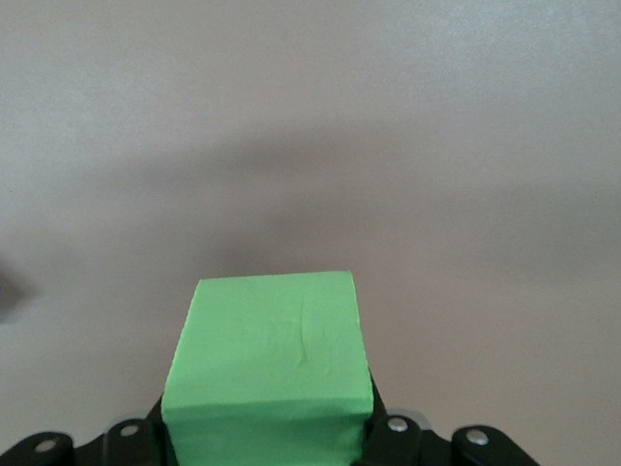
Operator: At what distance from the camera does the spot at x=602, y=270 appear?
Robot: It's about 32.0 centimetres away.
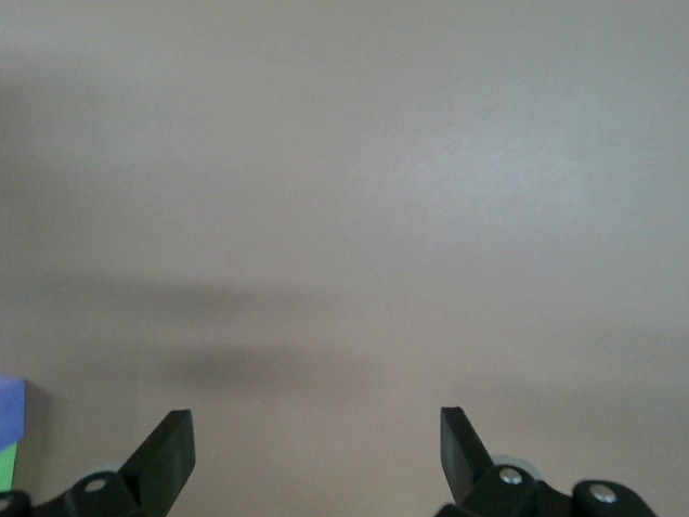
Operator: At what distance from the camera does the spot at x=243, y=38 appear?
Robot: It's about 36.1 centimetres away.
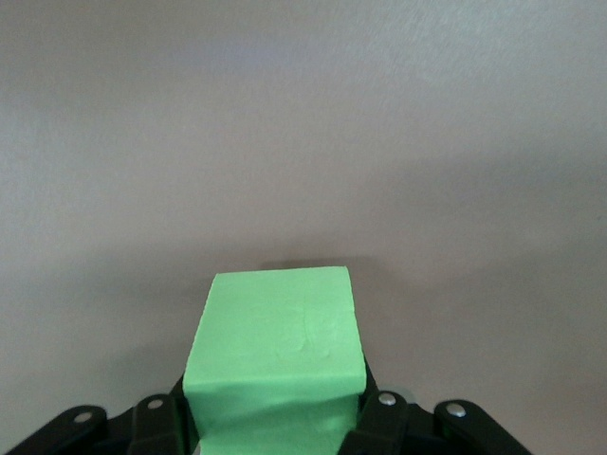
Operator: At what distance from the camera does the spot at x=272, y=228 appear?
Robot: It's about 19.1 centimetres away.
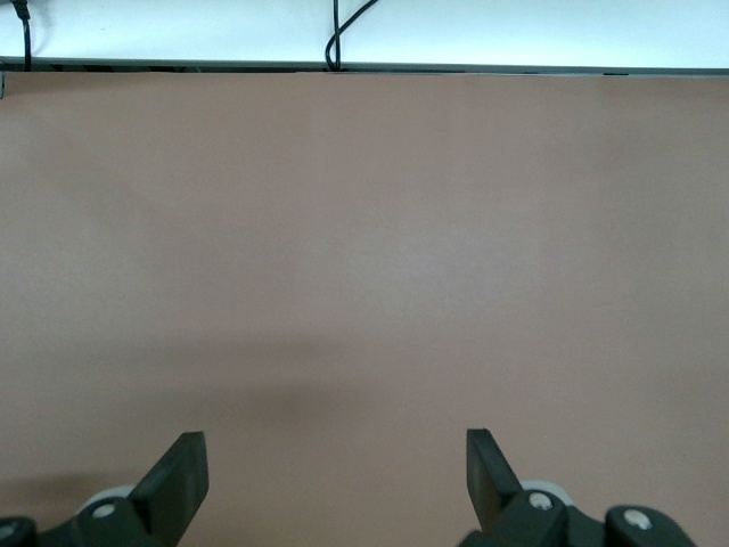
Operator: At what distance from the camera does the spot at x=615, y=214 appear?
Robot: It's about 60.9 centimetres away.
